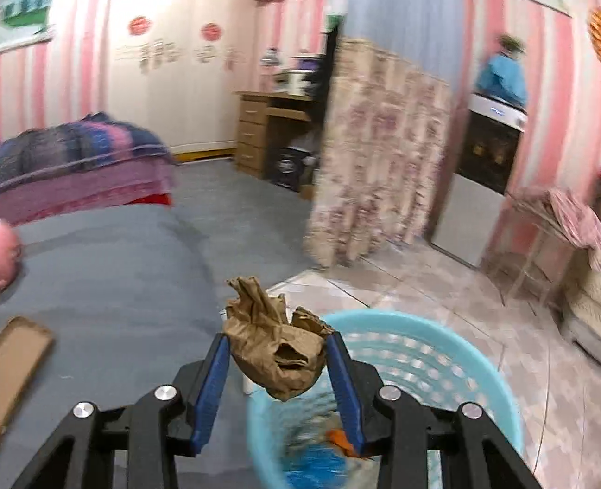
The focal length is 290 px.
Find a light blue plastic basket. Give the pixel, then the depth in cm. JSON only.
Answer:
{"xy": [438, 345], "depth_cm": 29.7}

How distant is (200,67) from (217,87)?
298mm

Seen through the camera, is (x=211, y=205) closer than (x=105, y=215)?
No

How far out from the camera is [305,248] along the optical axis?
4.669 feet

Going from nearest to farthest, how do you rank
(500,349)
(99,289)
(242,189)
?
(99,289), (500,349), (242,189)

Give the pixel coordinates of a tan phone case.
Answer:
(0, 385)

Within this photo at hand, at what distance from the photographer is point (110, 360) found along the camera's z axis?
0.620 feet

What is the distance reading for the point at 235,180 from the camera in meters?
2.27

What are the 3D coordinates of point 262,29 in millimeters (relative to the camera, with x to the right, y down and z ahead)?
(-351, -2374, 2468)

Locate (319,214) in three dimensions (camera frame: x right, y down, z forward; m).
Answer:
(0.079, -0.122, 1.144)

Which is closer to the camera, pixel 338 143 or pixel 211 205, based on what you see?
pixel 338 143

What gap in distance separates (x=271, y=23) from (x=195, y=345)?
3265 mm

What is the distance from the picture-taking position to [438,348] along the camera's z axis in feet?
0.97

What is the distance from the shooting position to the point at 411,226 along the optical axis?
1.51 meters

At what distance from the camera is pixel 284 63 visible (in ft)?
7.74

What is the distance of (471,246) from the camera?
1.54 meters

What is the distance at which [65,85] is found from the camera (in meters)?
1.76

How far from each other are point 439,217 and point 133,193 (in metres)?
1.76

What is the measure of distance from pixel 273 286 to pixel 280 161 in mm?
1384
